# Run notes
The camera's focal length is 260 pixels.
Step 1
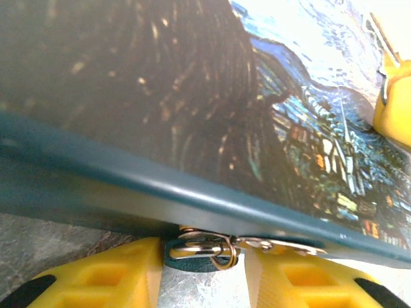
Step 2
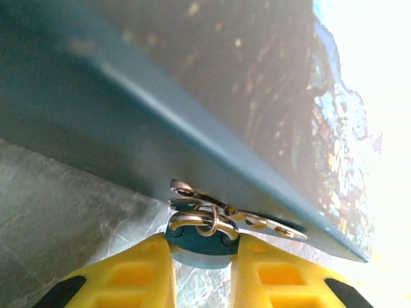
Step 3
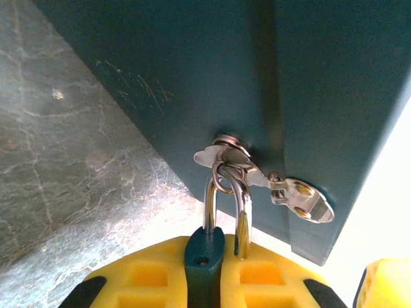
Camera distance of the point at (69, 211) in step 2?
~8.5 cm

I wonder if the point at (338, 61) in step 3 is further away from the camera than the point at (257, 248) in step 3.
nope

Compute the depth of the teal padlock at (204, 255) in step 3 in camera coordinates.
~7.2 cm

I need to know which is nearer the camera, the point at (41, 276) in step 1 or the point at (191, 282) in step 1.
the point at (41, 276) in step 1

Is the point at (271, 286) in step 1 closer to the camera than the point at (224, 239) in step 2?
yep

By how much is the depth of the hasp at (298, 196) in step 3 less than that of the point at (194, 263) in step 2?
2.1 cm

